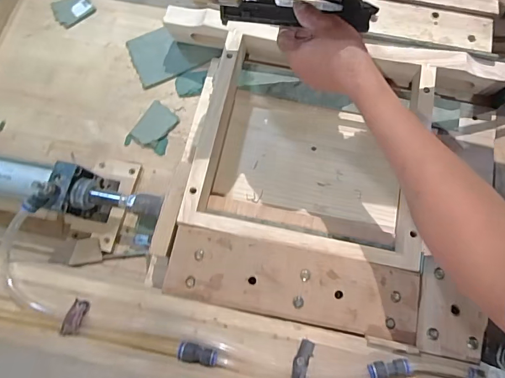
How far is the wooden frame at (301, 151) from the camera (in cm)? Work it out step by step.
Edge pixels: (181, 199), (423, 249)
Physical size ≈ 33.3 cm
Size in the image = √((423 - 181)² + (249 - 199)²) = 247 px
Focal length ≈ 380 px
Distance = focal length × physical size / size in the image = 380 × 33.3 / 247 = 51.2 cm
